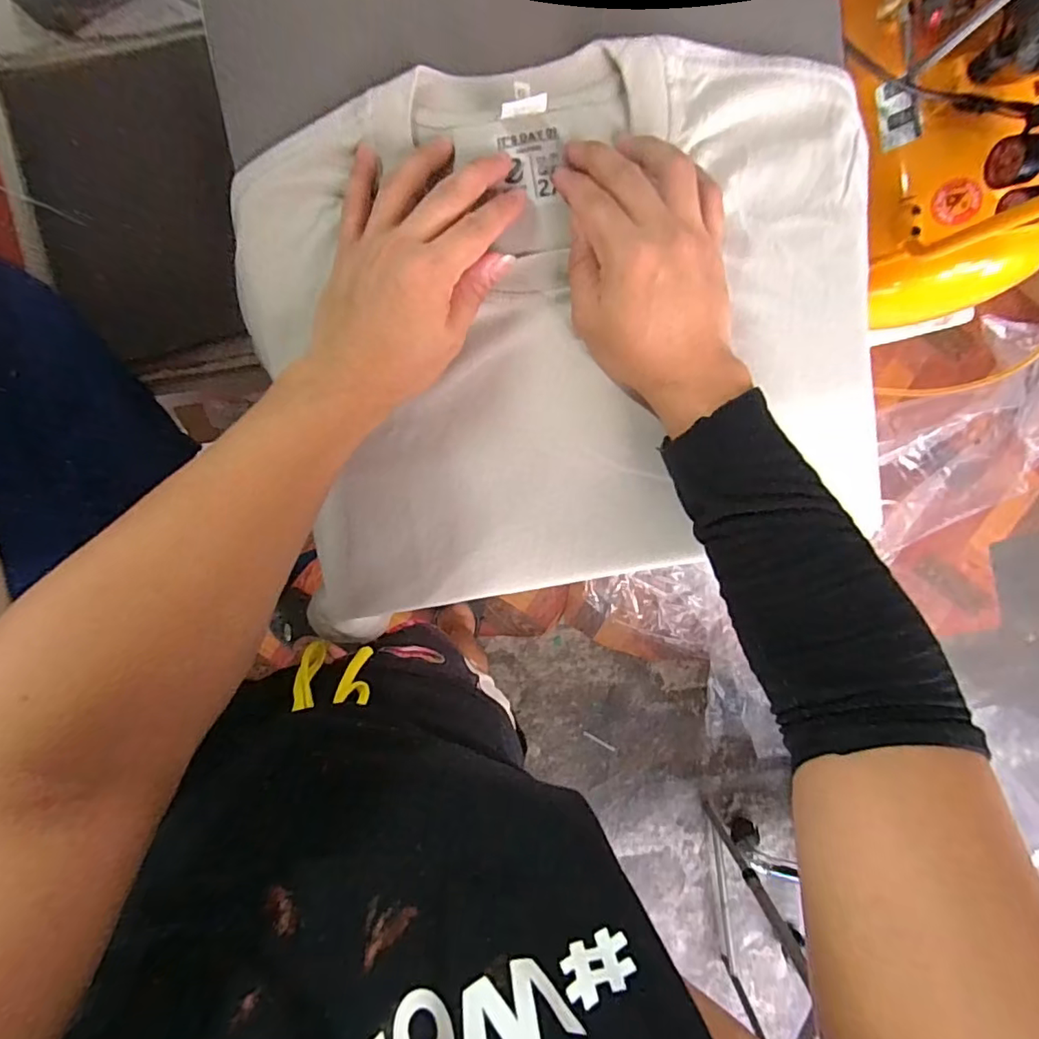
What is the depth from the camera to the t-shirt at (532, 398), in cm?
35.2
